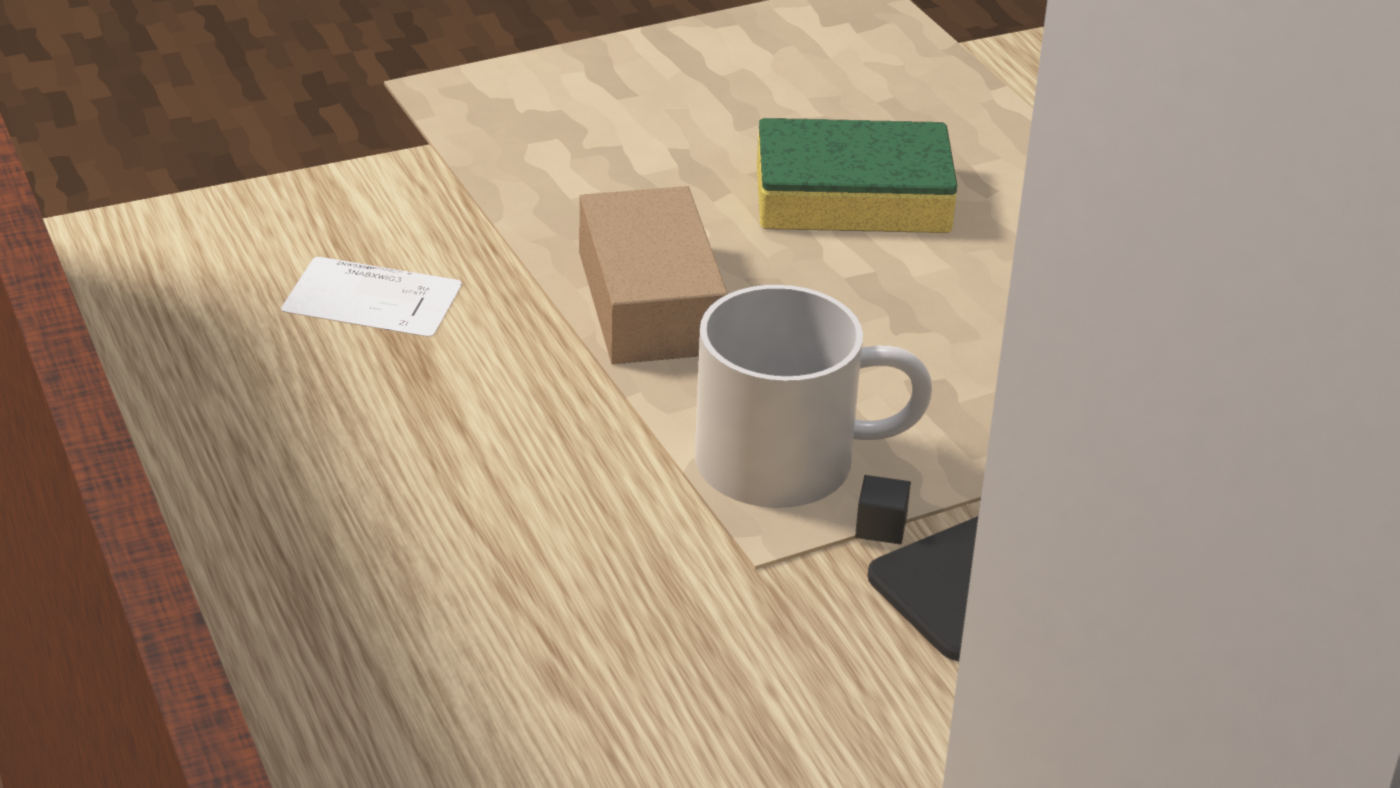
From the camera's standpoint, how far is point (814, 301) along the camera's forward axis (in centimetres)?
122.5

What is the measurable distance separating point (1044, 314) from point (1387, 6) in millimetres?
227

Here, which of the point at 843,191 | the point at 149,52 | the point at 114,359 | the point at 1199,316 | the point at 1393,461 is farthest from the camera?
the point at 149,52

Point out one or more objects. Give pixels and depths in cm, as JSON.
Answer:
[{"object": "card", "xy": [372, 296], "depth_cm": 134.6}, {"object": "box", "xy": [648, 271], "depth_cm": 130.1}]

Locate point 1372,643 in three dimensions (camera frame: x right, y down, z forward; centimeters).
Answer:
(18.4, 6.8, 67.8)

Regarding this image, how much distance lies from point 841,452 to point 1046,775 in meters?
0.34

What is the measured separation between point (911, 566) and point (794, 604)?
59 mm

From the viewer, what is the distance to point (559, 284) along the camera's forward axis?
1.36m

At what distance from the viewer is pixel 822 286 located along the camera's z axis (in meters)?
1.36

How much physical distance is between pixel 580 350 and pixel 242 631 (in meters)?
0.27

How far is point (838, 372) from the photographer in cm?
117.5

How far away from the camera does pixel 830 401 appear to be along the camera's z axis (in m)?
1.18

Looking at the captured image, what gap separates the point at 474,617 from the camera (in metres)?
1.15

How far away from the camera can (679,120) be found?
1500 millimetres

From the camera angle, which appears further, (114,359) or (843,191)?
(843,191)

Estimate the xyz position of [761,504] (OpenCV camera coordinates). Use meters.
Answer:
(0.030, 0.054, 1.212)

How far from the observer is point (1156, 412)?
765 mm

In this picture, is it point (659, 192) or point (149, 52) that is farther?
point (149, 52)
